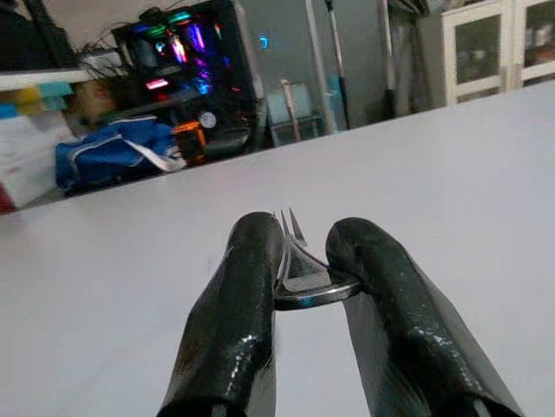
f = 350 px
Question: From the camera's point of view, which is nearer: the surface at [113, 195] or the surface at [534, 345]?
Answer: surface at [534, 345]

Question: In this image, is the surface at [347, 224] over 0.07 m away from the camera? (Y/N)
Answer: Y.

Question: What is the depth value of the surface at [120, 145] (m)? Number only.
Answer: 0.856

